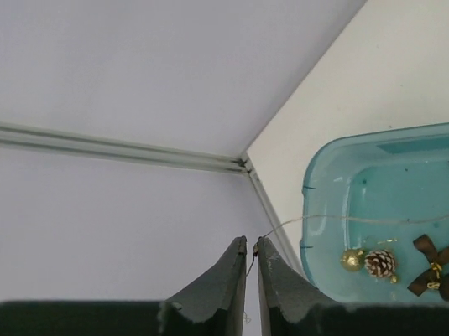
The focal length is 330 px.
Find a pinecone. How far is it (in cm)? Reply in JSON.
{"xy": [380, 261], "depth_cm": 49.9}
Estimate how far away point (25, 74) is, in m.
0.478
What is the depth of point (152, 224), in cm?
61.2
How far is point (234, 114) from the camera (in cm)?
69.6
